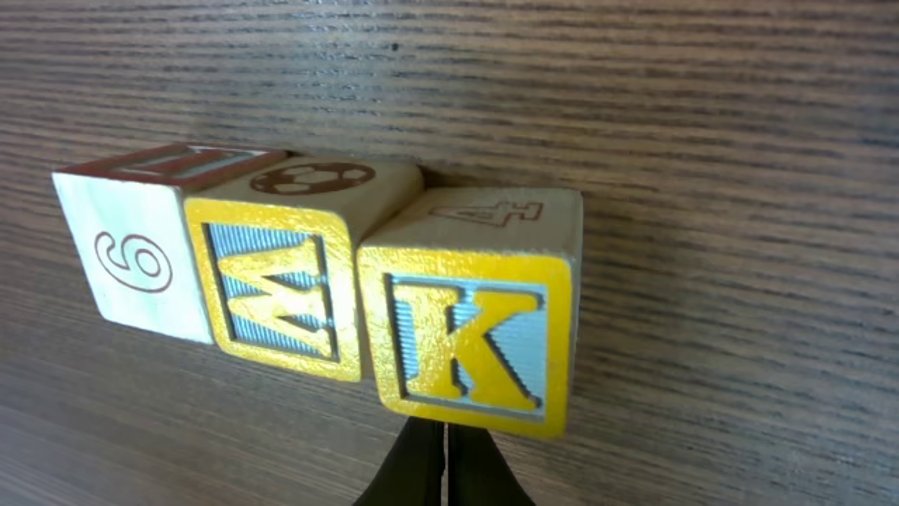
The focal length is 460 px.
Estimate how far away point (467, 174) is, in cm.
8.6
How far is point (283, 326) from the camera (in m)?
0.074
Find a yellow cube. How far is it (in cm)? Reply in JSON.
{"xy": [469, 264], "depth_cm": 5.9}
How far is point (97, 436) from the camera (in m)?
0.171
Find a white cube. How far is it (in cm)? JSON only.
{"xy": [122, 191], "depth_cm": 7.4}
